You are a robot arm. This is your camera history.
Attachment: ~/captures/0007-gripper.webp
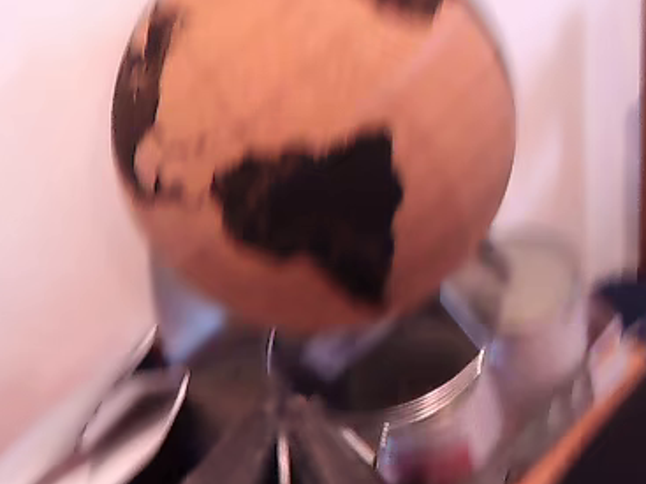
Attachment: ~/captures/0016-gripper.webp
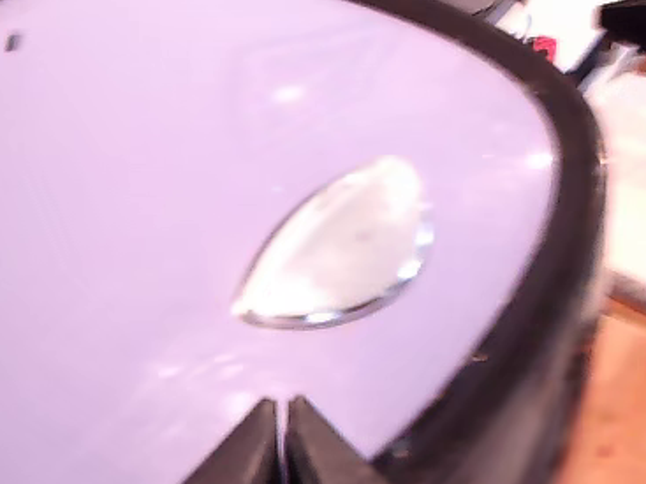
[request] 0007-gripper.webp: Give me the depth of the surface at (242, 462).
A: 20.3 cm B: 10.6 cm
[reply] B
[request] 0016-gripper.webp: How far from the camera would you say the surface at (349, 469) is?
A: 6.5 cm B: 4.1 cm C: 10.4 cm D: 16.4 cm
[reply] C
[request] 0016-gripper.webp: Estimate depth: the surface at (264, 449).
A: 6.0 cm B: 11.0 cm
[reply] B
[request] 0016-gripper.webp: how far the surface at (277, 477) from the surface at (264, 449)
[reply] 0.8 cm.
